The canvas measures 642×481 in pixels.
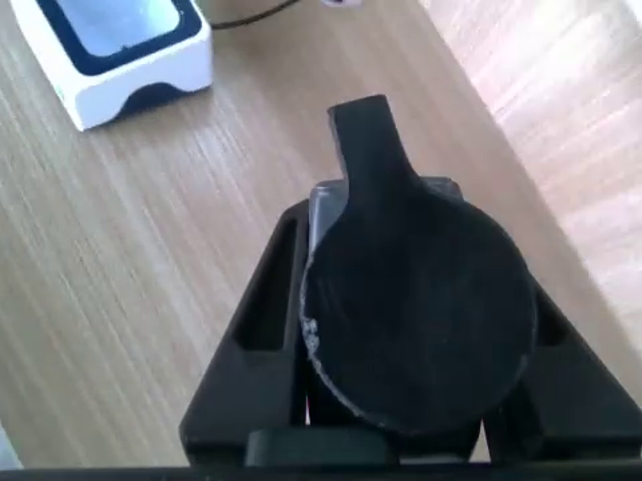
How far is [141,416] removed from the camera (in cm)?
29.0

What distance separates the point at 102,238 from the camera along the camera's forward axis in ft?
1.02

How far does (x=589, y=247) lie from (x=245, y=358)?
1.378 feet

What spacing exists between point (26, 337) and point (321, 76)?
303 mm

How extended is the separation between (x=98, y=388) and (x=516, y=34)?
0.42m

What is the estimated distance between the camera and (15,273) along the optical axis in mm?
292

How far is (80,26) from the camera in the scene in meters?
0.29

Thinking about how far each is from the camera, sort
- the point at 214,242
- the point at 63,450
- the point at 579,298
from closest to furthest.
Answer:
the point at 63,450
the point at 214,242
the point at 579,298

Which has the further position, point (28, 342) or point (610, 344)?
point (610, 344)

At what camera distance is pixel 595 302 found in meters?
0.41

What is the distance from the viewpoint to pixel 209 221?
0.34 metres

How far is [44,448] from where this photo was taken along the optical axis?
0.892 ft

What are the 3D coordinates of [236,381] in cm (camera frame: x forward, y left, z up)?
(7.5, 1.4, -2.4)

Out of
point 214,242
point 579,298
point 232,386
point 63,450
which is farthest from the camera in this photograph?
point 579,298

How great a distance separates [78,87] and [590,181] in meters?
0.40

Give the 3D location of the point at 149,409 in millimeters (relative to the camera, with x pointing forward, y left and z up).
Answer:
(292, 112, -111)

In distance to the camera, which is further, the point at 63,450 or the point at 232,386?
the point at 63,450

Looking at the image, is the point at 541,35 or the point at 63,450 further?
the point at 541,35

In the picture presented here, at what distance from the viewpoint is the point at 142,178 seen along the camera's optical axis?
1.087 ft

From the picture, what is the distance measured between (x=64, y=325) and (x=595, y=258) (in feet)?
1.45

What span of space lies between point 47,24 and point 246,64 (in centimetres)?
14.7

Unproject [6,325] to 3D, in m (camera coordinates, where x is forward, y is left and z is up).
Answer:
(0.284, 0.197, -0.053)

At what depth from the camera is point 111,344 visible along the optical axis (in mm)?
297
